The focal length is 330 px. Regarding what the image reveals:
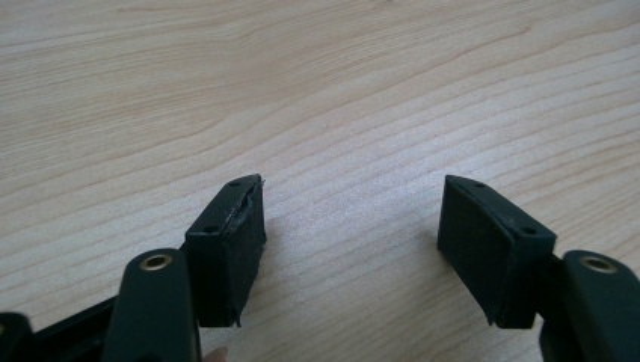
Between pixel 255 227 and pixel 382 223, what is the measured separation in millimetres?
46

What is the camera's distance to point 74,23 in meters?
0.17

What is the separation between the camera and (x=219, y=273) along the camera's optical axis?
0.07 metres

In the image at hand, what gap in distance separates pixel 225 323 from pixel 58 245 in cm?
7.7

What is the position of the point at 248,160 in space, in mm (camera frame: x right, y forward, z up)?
(-27, 125, 8)

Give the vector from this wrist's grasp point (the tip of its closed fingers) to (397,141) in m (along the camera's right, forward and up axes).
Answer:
(0.021, 0.015, 0.023)

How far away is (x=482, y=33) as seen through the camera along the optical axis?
6.37 inches

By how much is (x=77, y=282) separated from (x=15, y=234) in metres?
0.03

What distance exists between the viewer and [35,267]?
104mm

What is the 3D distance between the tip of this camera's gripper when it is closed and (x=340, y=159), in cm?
2.0

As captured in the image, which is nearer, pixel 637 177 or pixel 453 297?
pixel 453 297

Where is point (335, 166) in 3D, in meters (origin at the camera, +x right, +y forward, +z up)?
(0.006, 0.123, 0.005)

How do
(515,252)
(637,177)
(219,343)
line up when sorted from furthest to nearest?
(637,177)
(219,343)
(515,252)

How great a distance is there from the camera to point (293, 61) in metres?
0.15

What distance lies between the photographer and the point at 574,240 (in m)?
0.11

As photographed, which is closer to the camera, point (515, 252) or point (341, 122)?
point (515, 252)

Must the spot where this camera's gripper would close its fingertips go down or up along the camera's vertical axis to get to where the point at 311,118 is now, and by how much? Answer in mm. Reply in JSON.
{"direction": "up", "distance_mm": 33}

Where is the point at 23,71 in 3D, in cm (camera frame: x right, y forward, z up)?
(-13.7, 15.0, 5.1)

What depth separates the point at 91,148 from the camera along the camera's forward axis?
0.419 ft

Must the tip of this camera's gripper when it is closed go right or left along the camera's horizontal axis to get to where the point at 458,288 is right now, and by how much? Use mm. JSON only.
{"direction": "right", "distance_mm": 33}

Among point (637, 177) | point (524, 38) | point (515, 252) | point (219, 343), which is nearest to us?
point (515, 252)

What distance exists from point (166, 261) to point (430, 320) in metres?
0.07

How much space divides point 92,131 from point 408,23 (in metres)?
0.15

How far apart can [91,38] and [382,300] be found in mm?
182

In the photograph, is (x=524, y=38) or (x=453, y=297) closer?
(x=453, y=297)

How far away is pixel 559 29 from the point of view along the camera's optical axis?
163 mm

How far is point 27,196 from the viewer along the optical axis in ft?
0.39
